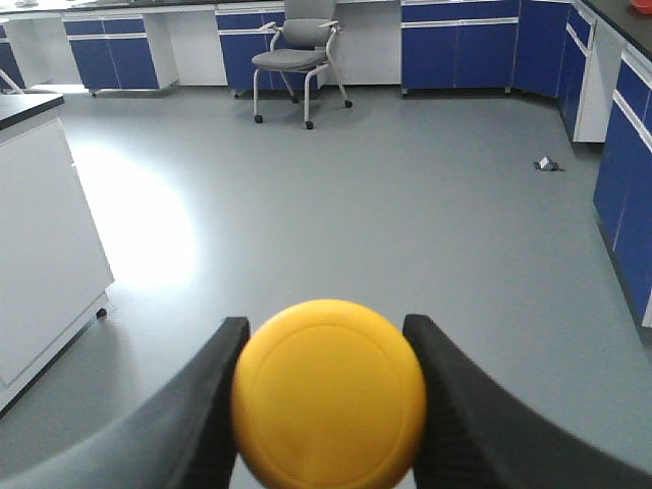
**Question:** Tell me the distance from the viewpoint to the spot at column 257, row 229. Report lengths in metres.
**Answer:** Depth: 2.3 m.

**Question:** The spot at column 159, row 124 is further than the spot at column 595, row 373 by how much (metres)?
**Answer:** The gap is 2.4 m.

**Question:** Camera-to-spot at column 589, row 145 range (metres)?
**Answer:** Close to 2.8 m.

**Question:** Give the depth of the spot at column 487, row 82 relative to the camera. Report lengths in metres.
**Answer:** 3.7 m from the camera.

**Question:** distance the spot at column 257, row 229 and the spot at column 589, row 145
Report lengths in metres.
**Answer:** Best guess: 1.9 m.

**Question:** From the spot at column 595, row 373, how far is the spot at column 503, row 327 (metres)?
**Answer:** Close to 0.3 m.

